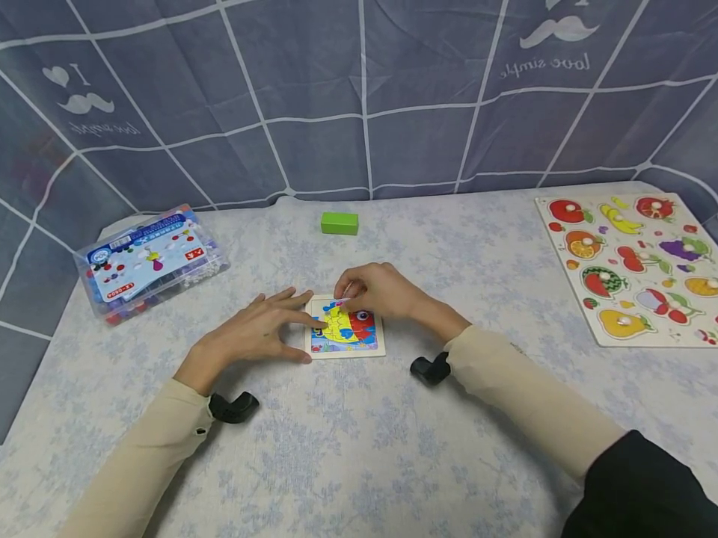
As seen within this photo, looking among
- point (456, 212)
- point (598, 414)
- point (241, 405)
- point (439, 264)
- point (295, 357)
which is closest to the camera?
point (598, 414)

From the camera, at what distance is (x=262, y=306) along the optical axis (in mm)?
450

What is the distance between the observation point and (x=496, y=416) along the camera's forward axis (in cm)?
43.9

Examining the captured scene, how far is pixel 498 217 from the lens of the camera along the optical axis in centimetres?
63.0

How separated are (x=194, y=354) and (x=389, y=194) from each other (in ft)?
1.485

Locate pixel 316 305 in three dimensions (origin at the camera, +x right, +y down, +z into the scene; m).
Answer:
(-0.065, 0.061, 0.529)

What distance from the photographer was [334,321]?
20.04 inches

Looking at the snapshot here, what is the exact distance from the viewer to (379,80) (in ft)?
1.536

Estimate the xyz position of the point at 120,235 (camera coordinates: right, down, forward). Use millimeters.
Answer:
(-409, -64, 567)

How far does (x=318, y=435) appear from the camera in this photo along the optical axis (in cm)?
42.1

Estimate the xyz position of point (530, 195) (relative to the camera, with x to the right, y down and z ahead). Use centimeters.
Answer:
(29.9, -14.3, 65.4)

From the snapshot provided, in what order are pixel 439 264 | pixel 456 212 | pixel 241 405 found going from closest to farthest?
pixel 241 405 → pixel 439 264 → pixel 456 212

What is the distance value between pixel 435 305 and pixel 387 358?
11.9cm

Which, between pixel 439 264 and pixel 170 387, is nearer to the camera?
pixel 170 387

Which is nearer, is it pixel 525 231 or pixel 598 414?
pixel 598 414

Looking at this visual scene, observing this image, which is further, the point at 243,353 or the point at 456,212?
the point at 456,212

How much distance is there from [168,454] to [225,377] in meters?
0.126

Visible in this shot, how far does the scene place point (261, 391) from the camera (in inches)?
17.67

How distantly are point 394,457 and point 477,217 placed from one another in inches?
17.15

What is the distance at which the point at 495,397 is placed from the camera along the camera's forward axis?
0.358m

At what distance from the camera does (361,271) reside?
46.7 cm

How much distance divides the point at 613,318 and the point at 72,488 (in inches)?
28.05

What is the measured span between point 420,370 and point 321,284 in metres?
0.204
